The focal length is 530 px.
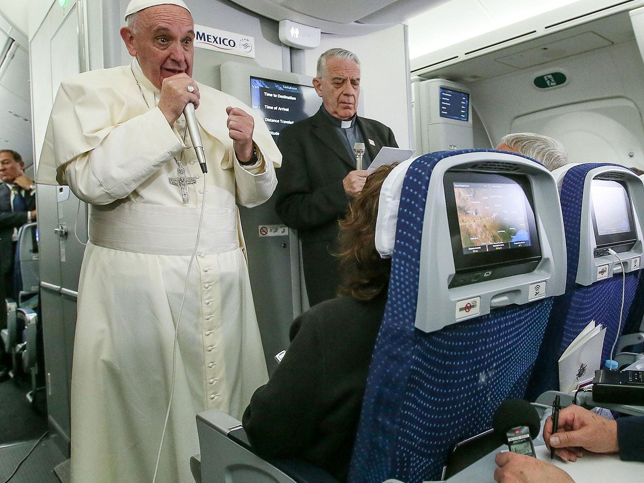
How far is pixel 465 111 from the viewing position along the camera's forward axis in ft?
21.4

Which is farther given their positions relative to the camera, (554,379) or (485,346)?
(554,379)

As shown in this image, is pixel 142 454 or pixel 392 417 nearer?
pixel 392 417

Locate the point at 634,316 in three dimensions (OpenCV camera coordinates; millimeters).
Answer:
(1569, 376, 2579)

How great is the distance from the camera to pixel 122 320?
1.95m

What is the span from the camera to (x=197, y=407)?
6.73 ft

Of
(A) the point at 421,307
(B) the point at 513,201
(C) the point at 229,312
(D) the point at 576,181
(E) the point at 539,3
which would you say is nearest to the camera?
(A) the point at 421,307

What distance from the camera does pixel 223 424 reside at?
142cm

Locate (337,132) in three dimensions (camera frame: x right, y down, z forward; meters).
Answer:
(0.09, -0.62, 2.99)

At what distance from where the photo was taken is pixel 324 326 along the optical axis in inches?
44.8

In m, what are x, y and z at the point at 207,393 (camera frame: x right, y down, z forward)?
(-0.43, 0.58, 2.06)

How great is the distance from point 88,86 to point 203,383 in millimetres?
1171

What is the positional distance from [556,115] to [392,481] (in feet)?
19.3

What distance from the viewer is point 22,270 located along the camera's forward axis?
5.01m

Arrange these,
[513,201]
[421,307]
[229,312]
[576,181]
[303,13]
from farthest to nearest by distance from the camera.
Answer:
[303,13] > [229,312] > [576,181] > [513,201] > [421,307]

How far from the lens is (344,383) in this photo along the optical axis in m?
1.16

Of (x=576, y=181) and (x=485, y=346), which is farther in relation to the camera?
(x=576, y=181)

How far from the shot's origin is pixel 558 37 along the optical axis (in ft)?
16.0

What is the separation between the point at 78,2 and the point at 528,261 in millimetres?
2709

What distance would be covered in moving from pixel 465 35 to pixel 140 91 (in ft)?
14.8

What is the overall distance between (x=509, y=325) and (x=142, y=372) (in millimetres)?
1351

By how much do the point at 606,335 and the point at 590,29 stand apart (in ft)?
12.1

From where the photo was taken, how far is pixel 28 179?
5.75 m
